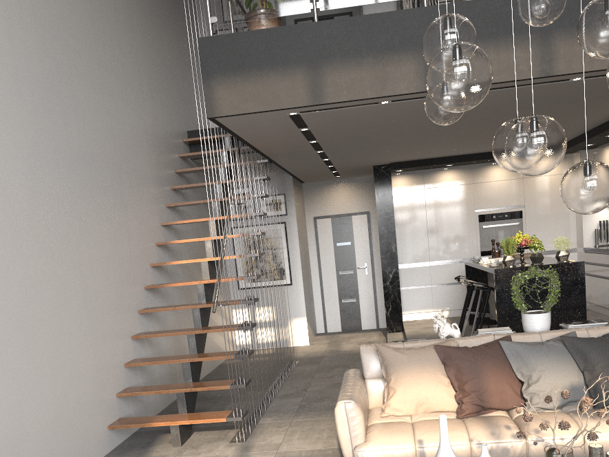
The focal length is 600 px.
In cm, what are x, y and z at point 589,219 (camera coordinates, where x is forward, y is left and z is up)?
(879, -415, 14)

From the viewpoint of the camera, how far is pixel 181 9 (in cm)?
889

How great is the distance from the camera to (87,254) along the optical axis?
5.16 m

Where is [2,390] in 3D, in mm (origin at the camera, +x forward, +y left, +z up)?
(3763, 1914, -1022)

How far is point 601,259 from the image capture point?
807 centimetres

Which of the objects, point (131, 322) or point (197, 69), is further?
point (197, 69)

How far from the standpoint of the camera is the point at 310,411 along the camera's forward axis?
5.59 m

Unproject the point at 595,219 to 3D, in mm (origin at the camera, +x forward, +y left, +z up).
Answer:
(8770, -4239, 136)

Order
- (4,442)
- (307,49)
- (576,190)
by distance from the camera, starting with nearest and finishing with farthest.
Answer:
(576,190)
(4,442)
(307,49)

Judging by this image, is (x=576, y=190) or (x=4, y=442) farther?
(x=4, y=442)

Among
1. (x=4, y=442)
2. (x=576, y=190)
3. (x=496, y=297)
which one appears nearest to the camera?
(x=576, y=190)

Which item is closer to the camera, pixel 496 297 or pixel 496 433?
pixel 496 433

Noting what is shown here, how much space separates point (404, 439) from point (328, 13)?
8.65 m

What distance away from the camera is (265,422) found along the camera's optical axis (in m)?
5.37

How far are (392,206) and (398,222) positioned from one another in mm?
416

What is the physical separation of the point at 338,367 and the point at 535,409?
4.01 meters

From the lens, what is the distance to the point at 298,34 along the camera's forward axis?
4857mm

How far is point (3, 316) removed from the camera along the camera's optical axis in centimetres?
390

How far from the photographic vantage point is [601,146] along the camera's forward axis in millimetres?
8477

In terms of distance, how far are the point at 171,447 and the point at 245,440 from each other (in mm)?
643

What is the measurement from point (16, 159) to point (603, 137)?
21.6 feet

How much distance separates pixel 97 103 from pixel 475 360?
407 centimetres

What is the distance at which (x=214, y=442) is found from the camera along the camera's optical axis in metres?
4.94
